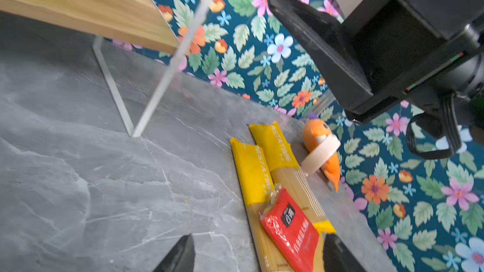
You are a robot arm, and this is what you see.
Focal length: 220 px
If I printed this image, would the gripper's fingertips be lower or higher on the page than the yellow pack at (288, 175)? Lower
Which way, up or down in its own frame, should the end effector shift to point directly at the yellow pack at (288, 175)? Down
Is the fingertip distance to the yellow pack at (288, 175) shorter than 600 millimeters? Yes
